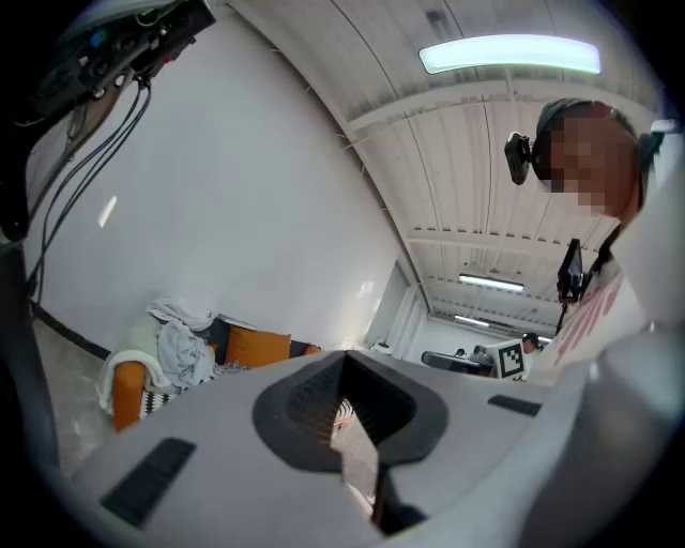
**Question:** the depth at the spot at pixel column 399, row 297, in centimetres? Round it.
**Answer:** That's 361 cm.

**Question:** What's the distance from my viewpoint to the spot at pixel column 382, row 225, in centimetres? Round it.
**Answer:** Looks like 216 cm.

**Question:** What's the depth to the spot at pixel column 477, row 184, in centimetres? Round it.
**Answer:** 126 cm or so.

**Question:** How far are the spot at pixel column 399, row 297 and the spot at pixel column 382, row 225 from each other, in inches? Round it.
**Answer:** 81 in or so.

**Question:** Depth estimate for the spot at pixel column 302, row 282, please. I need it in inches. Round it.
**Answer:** Estimated at 54 in.

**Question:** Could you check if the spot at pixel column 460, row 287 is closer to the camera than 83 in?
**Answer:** no

